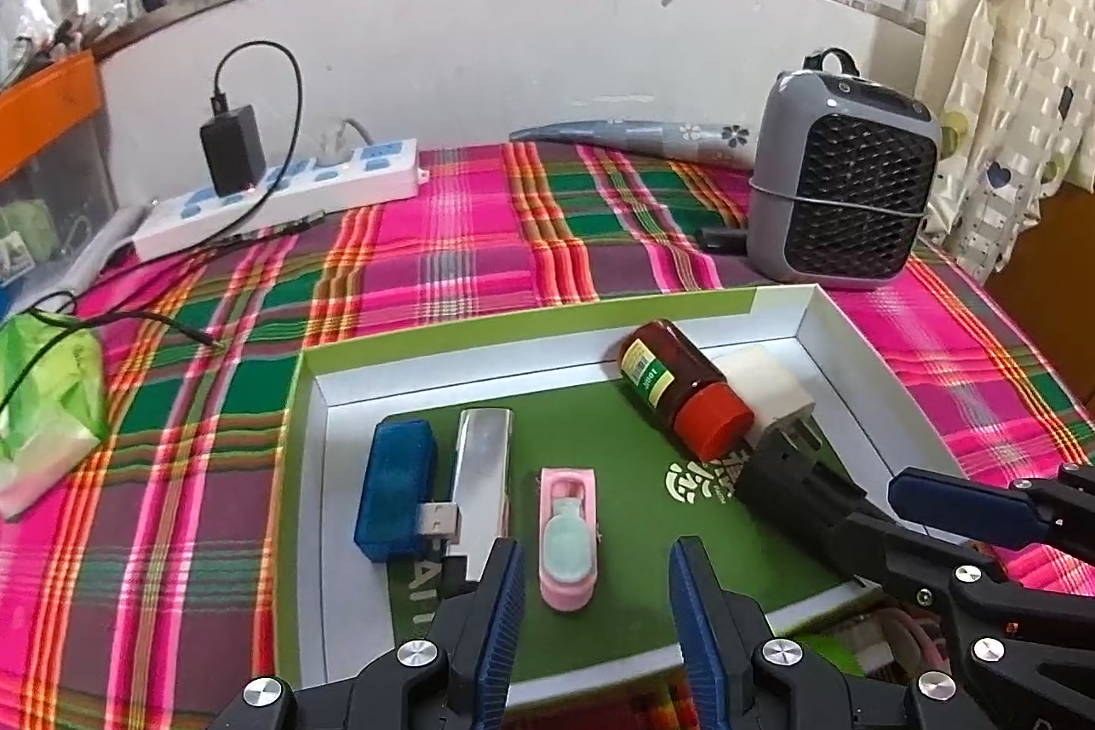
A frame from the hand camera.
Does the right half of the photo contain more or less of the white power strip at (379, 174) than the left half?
less
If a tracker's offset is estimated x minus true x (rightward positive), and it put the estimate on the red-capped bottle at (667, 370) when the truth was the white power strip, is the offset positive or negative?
positive
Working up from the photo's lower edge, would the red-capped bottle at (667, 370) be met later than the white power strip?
no
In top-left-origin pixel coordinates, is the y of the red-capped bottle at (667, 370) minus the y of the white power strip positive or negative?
positive
